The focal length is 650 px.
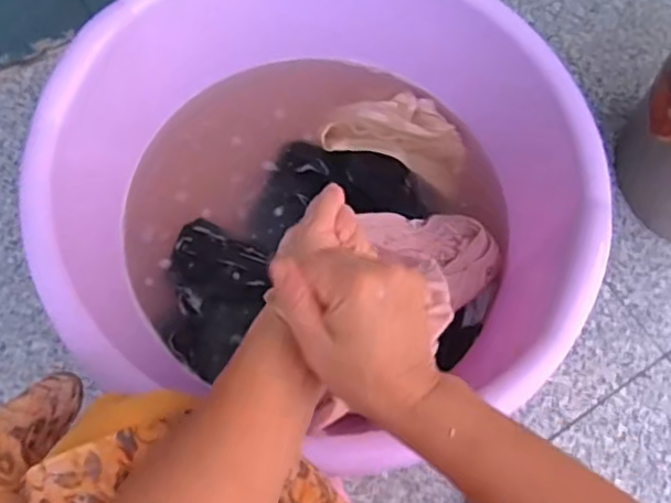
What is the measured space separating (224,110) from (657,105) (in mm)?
514

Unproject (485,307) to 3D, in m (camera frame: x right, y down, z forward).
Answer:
(0.172, 0.063, 0.746)

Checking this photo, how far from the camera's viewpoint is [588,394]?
0.789 m

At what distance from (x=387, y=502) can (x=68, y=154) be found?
505 millimetres

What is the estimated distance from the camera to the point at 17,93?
0.857 meters

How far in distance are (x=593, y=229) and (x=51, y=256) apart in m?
0.508

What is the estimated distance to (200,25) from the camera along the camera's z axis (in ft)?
2.378

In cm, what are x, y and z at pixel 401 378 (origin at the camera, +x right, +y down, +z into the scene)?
(3.5, 6.7, 34.4)

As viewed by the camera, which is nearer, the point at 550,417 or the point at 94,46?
the point at 94,46

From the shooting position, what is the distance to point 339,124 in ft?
2.679

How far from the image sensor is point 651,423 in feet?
2.569

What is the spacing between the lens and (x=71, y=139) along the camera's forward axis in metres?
0.641

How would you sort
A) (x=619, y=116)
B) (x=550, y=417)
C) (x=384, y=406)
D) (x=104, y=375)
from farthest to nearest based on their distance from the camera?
(x=619, y=116), (x=550, y=417), (x=104, y=375), (x=384, y=406)

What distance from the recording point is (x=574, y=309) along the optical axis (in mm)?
602

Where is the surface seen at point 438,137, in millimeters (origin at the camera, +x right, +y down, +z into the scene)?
(131, -146, 816)

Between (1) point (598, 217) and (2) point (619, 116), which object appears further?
(2) point (619, 116)

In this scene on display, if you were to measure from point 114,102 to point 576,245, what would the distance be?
0.496 m

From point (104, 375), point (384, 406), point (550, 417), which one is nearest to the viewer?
point (384, 406)

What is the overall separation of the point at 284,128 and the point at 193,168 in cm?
12.4

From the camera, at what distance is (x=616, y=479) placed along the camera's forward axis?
759 millimetres

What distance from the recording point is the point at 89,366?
23.59 inches

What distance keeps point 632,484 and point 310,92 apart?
0.613 meters

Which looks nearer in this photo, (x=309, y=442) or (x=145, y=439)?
(x=145, y=439)
